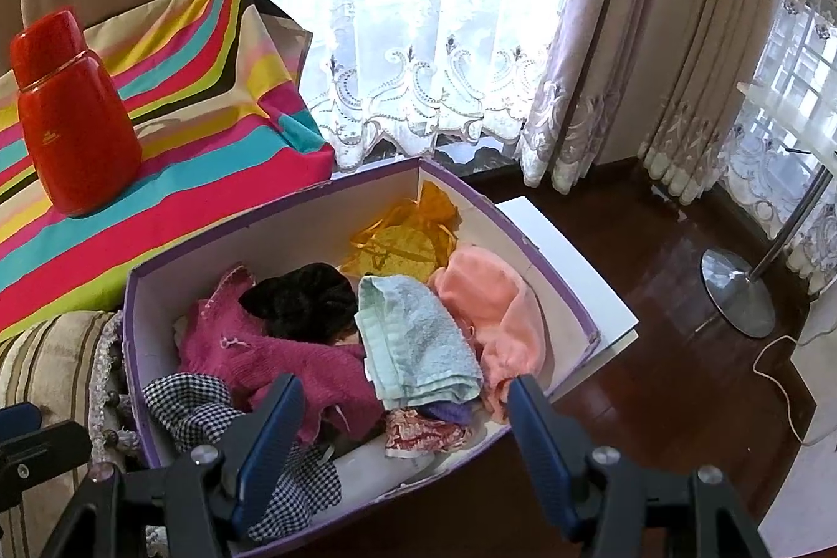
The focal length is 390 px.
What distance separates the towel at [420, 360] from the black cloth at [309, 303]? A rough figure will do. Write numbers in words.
One hundred one millimetres.
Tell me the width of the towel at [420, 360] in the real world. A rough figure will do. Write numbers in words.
Seventy-four millimetres.
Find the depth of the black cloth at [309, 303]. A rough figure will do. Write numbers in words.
Two hundred ninety-nine millimetres.
